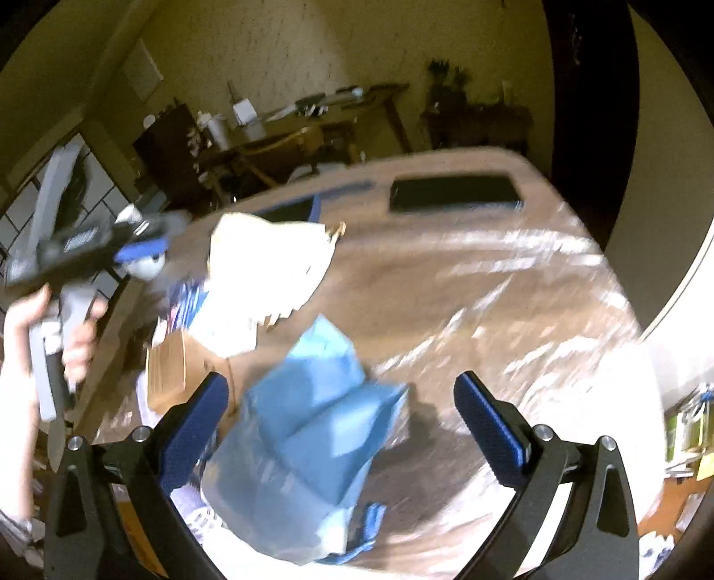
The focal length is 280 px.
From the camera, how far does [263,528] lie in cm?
11.2

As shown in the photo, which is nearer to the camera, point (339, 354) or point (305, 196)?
point (339, 354)

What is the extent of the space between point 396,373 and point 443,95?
1.576m

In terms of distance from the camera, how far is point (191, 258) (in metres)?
0.375

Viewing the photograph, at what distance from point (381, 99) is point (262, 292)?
1297 millimetres

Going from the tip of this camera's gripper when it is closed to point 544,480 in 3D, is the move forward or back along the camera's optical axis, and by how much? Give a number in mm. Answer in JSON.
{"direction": "back", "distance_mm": 86}

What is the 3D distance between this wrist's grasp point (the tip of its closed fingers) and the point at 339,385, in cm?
4.2

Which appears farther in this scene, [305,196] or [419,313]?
[305,196]

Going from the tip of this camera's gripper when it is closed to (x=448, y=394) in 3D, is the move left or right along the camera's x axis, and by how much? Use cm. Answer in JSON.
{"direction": "right", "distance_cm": 6.5}

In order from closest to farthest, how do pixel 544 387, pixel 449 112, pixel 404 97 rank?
pixel 544 387, pixel 449 112, pixel 404 97

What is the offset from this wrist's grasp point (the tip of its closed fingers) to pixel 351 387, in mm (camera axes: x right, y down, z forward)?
(3, 18, 39)

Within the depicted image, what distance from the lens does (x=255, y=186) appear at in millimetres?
2231

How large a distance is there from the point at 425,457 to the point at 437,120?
150.5 cm

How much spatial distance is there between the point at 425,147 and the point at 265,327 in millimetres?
1732

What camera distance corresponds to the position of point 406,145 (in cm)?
157.7

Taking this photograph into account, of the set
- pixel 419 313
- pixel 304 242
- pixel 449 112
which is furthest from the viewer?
pixel 449 112

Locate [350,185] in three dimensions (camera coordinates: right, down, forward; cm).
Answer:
(0.7, -15.5, 34.6)

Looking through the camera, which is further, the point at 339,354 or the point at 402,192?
the point at 402,192

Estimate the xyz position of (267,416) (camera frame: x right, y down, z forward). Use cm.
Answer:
(-4.9, 7.2, 15.7)

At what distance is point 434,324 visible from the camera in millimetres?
193

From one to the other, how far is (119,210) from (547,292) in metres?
3.435

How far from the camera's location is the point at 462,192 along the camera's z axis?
262 mm

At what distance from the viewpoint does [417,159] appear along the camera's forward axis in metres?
0.343

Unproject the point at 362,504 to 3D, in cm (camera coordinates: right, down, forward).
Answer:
(1.1, 12.3, 13.3)

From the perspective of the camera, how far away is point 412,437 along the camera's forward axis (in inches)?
5.97

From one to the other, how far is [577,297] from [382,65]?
5.670ft

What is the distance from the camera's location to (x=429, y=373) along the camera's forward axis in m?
0.173
